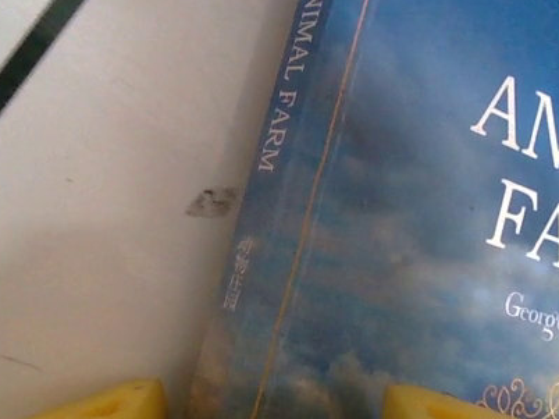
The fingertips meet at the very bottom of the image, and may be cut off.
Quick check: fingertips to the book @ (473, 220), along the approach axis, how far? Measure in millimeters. Roughly 22 mm
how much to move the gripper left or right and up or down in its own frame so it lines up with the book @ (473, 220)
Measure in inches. Right: 1.5 in and up: 1.0 in
